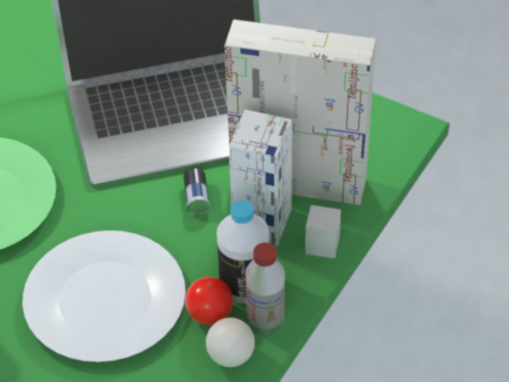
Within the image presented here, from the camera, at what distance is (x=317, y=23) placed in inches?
138.72

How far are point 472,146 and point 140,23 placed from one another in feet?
4.29

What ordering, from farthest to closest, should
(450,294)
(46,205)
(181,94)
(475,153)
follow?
(475,153)
(450,294)
(181,94)
(46,205)

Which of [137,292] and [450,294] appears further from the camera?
[450,294]

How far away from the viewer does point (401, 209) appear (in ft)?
10.21

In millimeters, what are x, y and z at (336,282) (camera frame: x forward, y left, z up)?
(1926, -115, -128)

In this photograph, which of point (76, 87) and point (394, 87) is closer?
point (76, 87)

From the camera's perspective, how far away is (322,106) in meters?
1.88

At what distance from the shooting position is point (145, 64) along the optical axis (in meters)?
2.18

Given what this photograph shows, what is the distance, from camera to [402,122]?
2127 mm

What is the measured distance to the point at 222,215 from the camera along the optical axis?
200.9cm

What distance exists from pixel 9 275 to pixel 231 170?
0.35 m

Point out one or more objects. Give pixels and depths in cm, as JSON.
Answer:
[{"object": "bottle", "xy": [238, 246], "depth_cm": 181.8}, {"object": "battery", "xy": [196, 191], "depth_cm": 199.7}]

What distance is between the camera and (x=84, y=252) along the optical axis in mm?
1954

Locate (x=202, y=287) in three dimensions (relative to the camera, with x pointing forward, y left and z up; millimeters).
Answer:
(1850, 70, -130)

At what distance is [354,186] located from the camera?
6.527ft

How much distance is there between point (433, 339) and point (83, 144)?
3.553 feet

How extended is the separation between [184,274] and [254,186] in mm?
166
